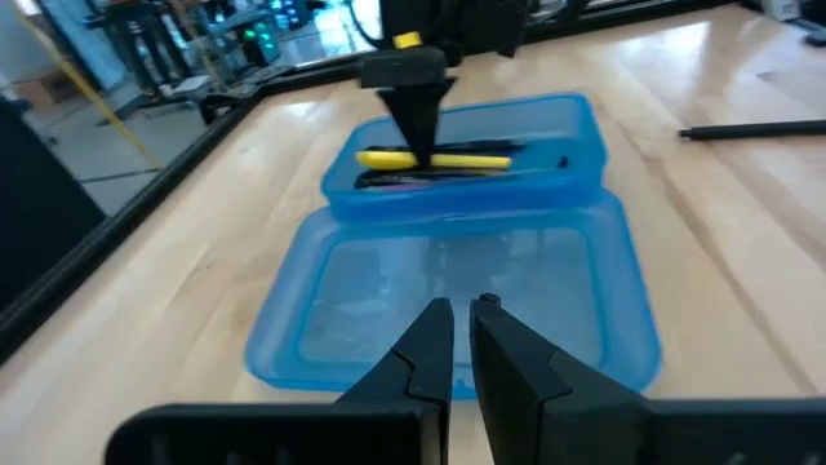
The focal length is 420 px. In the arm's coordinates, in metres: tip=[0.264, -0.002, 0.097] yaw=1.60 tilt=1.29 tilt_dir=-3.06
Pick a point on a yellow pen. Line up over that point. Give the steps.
Yellow pen: pixel (377, 159)
Where the gripper would land: below the image
Offset right in the image ≈ -0.060 m
Offset up in the image ≈ 0.255 m
Image right, in the arm's axes = (cos(yaw), sin(yaw)) = (cos(1.60), sin(1.60)) = (-0.029, 1.000)
Image up, in the arm's axes = (-sin(yaw), cos(yaw)) = (-1.000, -0.029)
Move = offset right × image right + offset up × image up = -0.060 × (-0.029, 1.000) + 0.255 × (-1.000, -0.029) = (-0.253, -0.067) m
New position = tip + move = (0.264, -0.002) + (-0.253, -0.067) = (0.011, -0.069) m
Length of the move = √((-0.253)² + (-0.067)²) = 0.262 m
Lined up to begin with (within 0.02 m)? 0.262 ≥ 0.02, so no
